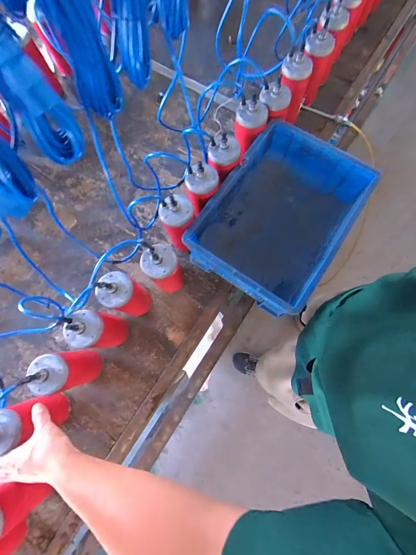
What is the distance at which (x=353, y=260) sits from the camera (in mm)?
1387

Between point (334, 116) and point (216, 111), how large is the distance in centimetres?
35.9

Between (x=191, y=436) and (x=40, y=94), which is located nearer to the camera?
(x=40, y=94)

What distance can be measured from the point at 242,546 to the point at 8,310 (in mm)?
739

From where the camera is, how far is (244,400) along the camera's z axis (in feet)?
4.34

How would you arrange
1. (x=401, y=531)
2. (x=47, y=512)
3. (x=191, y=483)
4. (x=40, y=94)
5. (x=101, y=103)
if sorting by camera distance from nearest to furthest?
(x=401, y=531)
(x=40, y=94)
(x=101, y=103)
(x=47, y=512)
(x=191, y=483)

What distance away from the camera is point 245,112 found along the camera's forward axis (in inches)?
23.23

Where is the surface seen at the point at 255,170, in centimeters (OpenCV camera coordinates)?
(12.7, -28.4, 66.9)

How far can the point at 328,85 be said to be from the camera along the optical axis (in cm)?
79.3

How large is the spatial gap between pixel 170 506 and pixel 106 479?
0.333 feet

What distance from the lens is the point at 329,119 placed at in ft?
2.49

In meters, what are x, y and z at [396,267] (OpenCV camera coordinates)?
(1.006, -0.055, 1.346)

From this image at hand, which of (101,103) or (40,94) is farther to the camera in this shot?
(101,103)

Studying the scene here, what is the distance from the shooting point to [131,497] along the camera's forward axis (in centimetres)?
30.6

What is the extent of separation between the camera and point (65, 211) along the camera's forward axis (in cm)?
73.2

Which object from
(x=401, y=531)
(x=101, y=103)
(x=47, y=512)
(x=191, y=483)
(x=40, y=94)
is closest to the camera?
(x=401, y=531)

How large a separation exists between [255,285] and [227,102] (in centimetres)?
63.3

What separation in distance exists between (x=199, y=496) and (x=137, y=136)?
2.840 feet

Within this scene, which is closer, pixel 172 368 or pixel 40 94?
pixel 40 94

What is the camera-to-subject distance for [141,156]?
77.8 cm

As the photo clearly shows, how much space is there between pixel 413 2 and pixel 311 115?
64.5 centimetres

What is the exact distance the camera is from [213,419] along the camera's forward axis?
4.214ft

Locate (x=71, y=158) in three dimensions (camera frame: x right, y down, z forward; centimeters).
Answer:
(-20.6, -18.0, 38.2)
